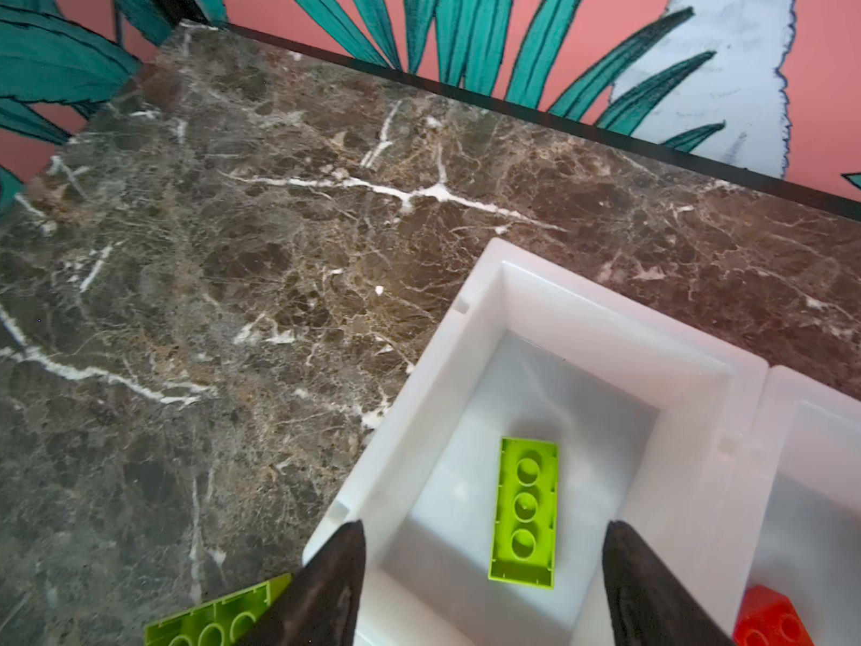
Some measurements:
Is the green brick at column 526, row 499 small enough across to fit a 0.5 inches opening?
no
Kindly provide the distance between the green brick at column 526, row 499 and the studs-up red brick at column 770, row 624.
Measured point to point, the green brick at column 526, row 499 and the studs-up red brick at column 770, row 624 are 4 inches apart.
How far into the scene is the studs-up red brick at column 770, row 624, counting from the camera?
As far as I can tell, the studs-up red brick at column 770, row 624 is 6 inches from the camera.
